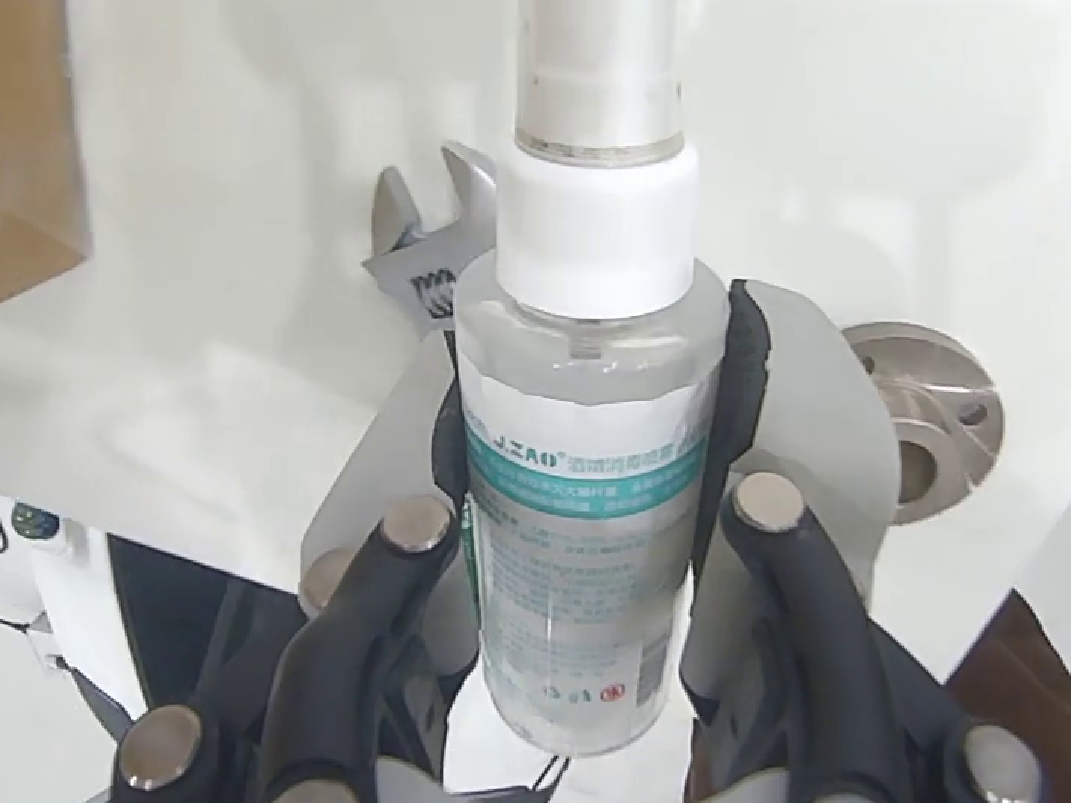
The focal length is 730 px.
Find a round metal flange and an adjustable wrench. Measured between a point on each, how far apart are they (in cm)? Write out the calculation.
Round metal flange: at (934, 431), depth ≈ 16.8 cm
Adjustable wrench: at (430, 229), depth ≈ 18.3 cm
Offset across the image ≈ 13.1 cm
Depth offset = 18.3 - 16.8 = 1.5 cm
Distance = sqrt(offset across the image^2 + depth offset^2) = sqrt(13.1^2 + 1.5^2) = 13.2 cm
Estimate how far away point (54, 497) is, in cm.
26.1
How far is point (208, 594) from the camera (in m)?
0.755
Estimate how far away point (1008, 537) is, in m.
0.188
